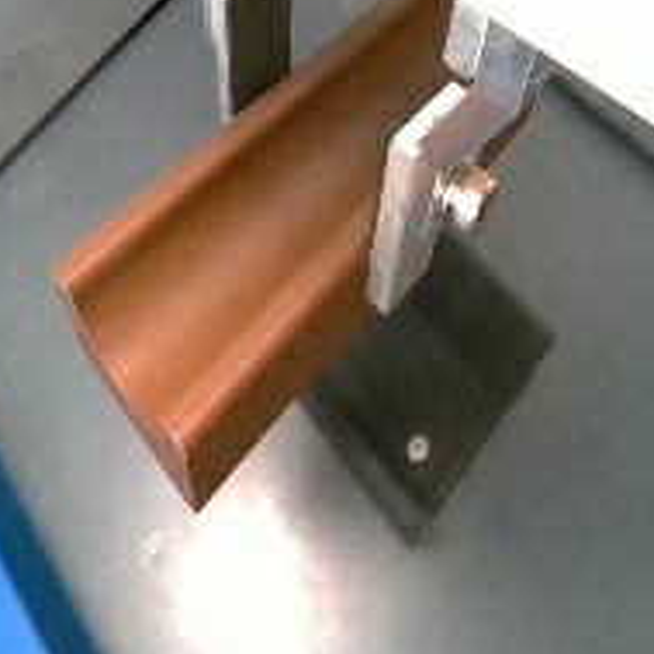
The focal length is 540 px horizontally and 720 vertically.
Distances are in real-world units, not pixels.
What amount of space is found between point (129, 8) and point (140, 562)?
0.954ft

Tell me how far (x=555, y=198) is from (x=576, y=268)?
1.39 inches

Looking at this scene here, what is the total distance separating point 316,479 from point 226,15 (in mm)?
210

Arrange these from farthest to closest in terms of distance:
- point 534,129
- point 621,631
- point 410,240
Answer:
1. point 534,129
2. point 621,631
3. point 410,240

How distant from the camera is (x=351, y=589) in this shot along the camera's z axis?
0.945 feet

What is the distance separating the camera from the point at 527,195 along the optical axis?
339 mm

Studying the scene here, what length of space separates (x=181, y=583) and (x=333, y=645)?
8.6cm

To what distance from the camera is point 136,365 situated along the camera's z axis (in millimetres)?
123

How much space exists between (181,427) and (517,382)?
22.5 cm

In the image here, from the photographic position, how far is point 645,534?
287 millimetres

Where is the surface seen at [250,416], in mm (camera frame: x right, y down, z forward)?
(-18, 15, 124)

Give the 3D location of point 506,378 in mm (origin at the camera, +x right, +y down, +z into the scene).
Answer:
(94, 20, 295)

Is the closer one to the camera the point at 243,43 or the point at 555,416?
the point at 243,43

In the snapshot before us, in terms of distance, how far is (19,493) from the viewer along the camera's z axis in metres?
0.31

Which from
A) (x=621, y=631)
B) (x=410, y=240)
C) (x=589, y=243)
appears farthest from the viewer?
(x=589, y=243)

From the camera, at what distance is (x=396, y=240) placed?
12.0cm

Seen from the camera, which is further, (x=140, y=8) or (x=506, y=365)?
(x=140, y=8)

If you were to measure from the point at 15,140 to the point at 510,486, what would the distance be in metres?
0.36

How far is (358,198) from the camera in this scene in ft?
0.49

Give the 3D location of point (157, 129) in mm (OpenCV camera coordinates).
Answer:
(-119, -104, 370)

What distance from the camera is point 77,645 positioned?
0.886ft

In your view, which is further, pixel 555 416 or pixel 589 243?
pixel 589 243

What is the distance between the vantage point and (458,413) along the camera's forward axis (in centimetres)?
30.0
